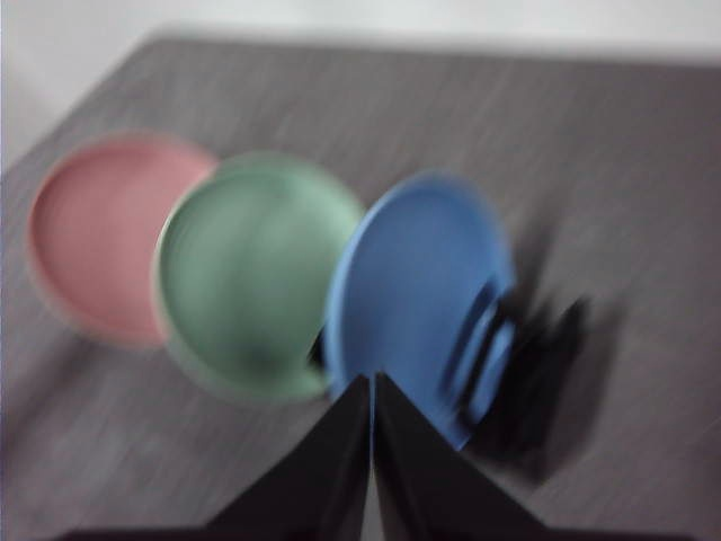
1. Left or right: which way must the jaws travel to line up with the green plate at (251,245)?
A: right B: left
B
2. For the next grasp on the pink plate at (104,203), shift left or shift right?
A: right B: left
B
3. To grab the blue plate at (424,269), do I steer left or right?
A: right B: left
A
4. Please tell me the depth of the blue plate at (424,269) as seen from the camera.
A: 25.0 centimetres B: 71.7 centimetres C: 50.5 centimetres D: 35.5 centimetres
D
